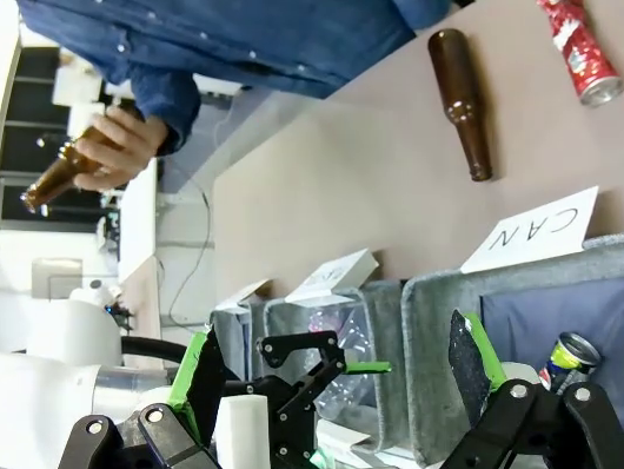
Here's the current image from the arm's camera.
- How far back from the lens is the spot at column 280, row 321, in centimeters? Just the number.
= 73.3
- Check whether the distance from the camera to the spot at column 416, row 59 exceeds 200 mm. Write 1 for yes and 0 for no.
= 1
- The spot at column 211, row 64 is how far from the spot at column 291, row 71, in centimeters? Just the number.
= 14.0
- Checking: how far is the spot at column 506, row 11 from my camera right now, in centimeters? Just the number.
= 45.0
